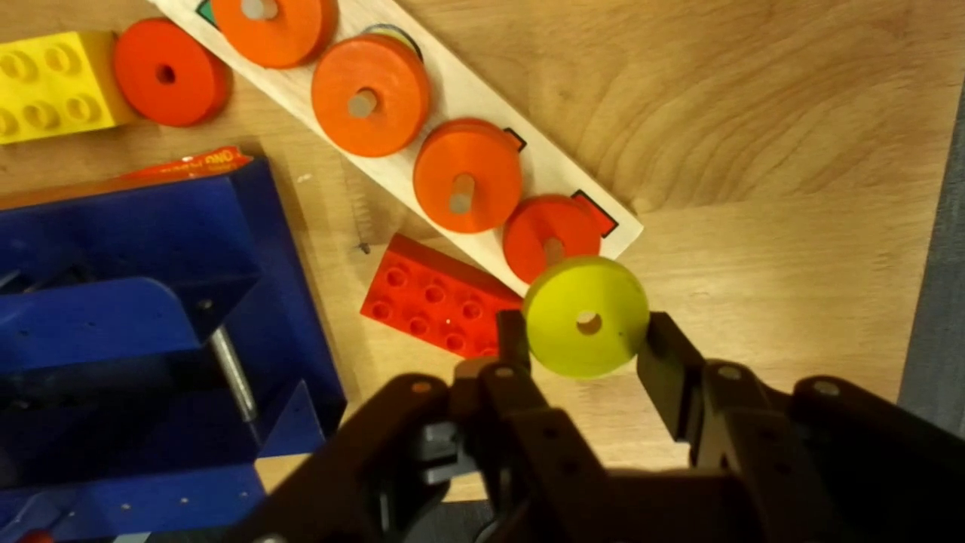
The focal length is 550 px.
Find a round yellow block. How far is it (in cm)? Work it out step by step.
Pixel: (572, 351)
Edge pixels: (526, 327), (648, 308)
Apparent span = sqrt((648 - 526)^2 + (327 - 308)^2) = 123 px
Real span ≈ 3.5 cm
Depth = focal length * real span / apparent span = 550 * 3.5 / 123 = 15.7 cm
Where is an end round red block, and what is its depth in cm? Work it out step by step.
Pixel: (538, 234)
Edge pixels: (503, 252), (591, 214)
Apparent span = sqrt((591 - 503)^2 + (252 - 214)^2) = 96 px
Real span ≈ 3.5 cm
Depth = focal length * real span / apparent span = 550 * 3.5 / 96 = 20.1 cm
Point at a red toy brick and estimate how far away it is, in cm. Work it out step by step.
Pixel: (430, 293)
Edge pixels: (425, 341), (460, 262)
Apparent span = sqrt((460 - 425)^2 + (341 - 262)^2) = 86 px
Real span ≈ 3.6 cm
Depth = focal length * real span / apparent span = 550 * 3.6 / 86 = 23.0 cm
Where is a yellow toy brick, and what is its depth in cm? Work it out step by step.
Pixel: (53, 90)
Edge pixels: (54, 34), (70, 133)
Apparent span = sqrt((70 - 54)^2 + (133 - 34)^2) = 100 px
Real span ≈ 3.3 cm
Depth = focal length * real span / apparent span = 550 * 3.3 / 100 = 18.1 cm
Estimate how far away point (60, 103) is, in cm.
19.5
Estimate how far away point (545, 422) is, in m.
0.101
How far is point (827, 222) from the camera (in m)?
0.221
